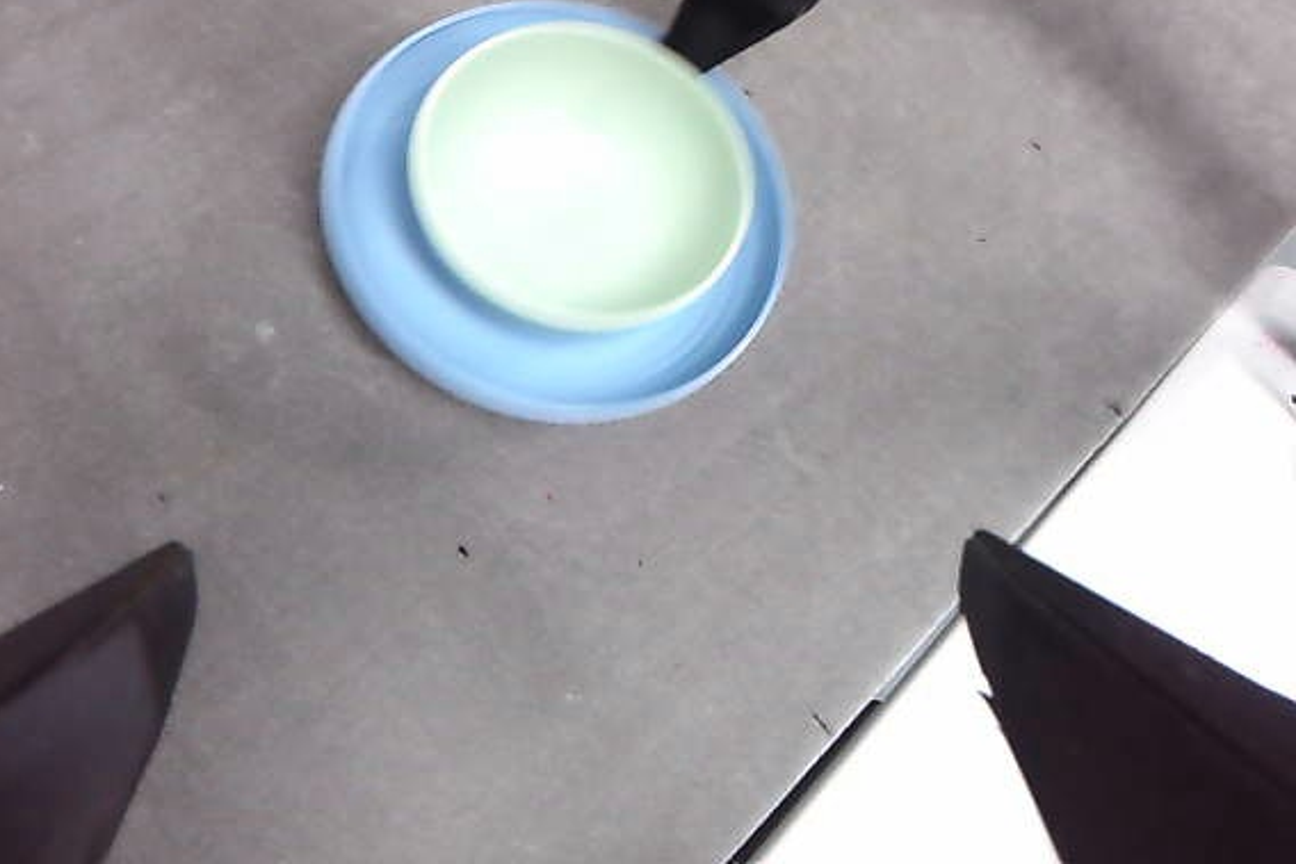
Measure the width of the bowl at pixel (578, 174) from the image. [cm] roughly 15cm
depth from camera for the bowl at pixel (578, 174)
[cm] The depth is 49cm.
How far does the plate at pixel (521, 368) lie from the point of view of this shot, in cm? It's 44cm away.
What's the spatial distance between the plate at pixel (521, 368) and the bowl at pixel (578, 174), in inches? Estimated: 4in.
